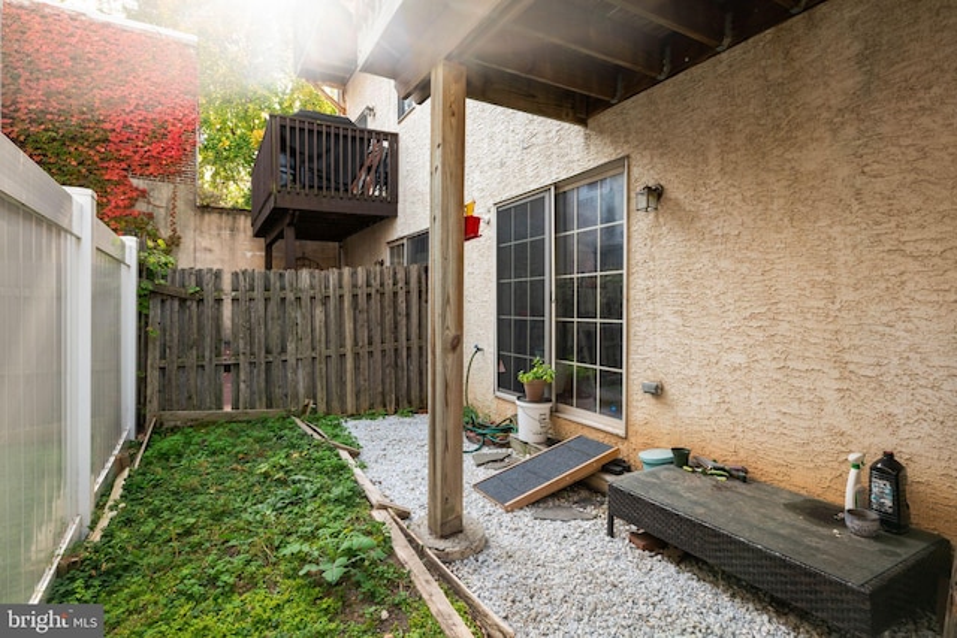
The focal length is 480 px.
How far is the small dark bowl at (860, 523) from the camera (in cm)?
221.5
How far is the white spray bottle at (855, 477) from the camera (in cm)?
237.3
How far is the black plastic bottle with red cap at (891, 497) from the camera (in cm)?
228.1
